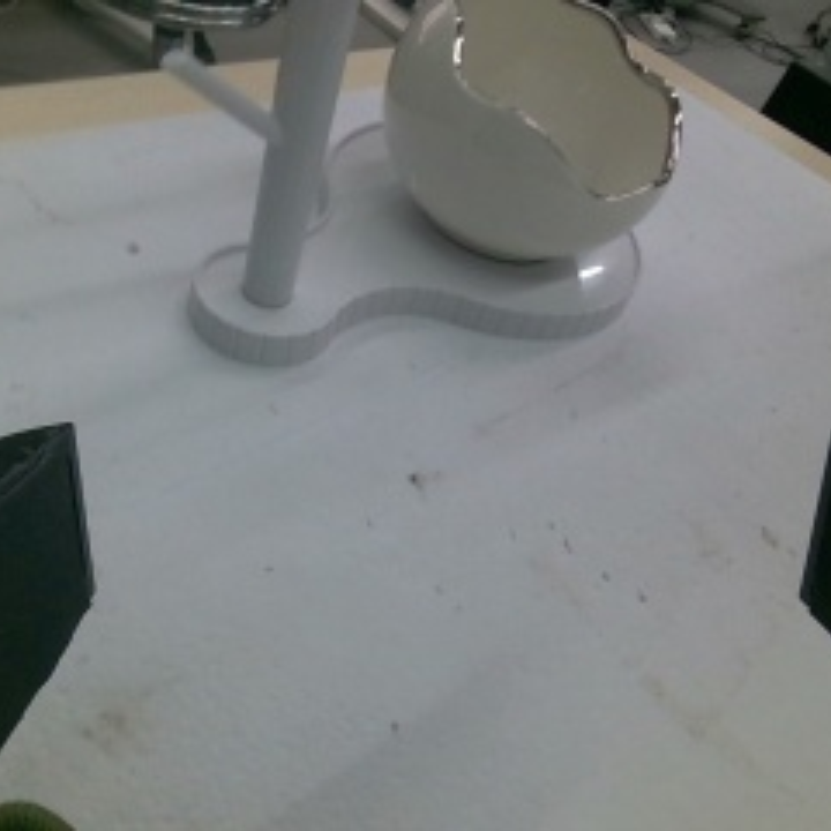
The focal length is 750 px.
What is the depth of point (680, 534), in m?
0.285
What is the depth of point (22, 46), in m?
1.665
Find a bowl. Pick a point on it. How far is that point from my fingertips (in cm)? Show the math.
Where the fingertips would meet: at (434, 465), depth ≈ 11.4 cm
Bowl: at (489, 129), depth ≈ 28.6 cm
Forward = object depth − fingertip depth = 28.6 − 11.4 = 17.2 cm
Right of the fingertips ≈ 3.6 cm
Down from the fingertips ≈ -11.7 cm
Distance = √(forward² + right² + down²) = √(17.2² + 3.6² + (-11.7)²) = 21.1 cm
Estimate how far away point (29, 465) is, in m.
0.076
